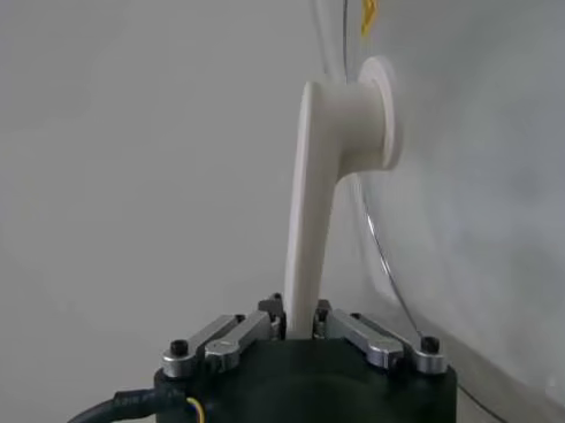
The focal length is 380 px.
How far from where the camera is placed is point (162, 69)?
1.734ft

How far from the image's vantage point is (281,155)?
1.885 ft

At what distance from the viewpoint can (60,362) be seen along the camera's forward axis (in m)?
0.531

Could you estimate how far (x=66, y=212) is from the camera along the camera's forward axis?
0.516 metres

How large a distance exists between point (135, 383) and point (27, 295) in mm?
200

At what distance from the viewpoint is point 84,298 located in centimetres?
53.1

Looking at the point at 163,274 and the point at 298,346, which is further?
the point at 163,274

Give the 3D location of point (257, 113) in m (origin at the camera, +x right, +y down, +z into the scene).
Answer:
(-0.038, -0.145, 0.562)

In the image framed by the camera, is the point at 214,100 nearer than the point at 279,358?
No

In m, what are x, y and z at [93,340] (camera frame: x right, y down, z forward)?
(-0.275, 0.188, 0.538)

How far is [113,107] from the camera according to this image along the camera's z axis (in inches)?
20.40

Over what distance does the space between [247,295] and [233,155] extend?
214mm

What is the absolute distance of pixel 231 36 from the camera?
545 millimetres

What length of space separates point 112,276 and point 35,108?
25.1 cm

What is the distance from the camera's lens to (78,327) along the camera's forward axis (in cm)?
53.2

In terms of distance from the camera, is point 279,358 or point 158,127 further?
point 158,127

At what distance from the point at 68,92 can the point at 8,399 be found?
442mm

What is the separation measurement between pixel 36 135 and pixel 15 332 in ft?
0.912

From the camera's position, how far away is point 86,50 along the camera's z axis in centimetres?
50.5

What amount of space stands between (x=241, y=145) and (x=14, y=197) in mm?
319

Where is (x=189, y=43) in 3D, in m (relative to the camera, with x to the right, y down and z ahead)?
(-0.132, -0.238, 0.533)
